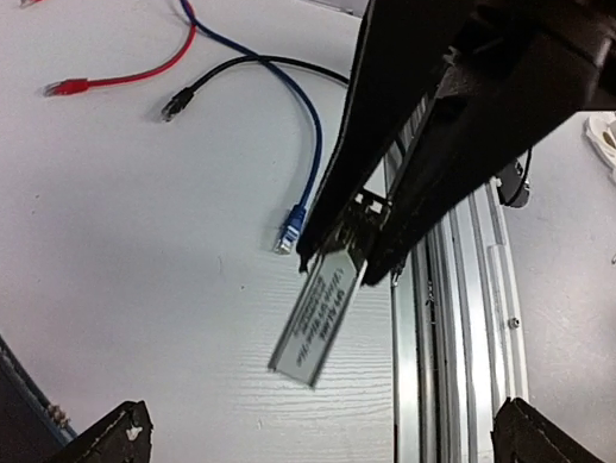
For alignment with the plug near x=284, y=241, is a left correction of the hand required? Answer yes or no.
Answer:
Yes.
Which way and how far, horizontally and vertically, to line the fingers up with the white label near x=319, y=312 in cm?
Answer:
Left: 0.1 centimeters, up: 2.6 centimeters.
Tool tip moves 0.7 centimeters along its heading. Still short of the white label near x=319, y=312 afterwards? Answer yes or no.
Answer:
Yes.
How much reach is still needed along the approach axis to get level with the plug near x=284, y=241 in cm?
Answer:
23.0 centimeters.
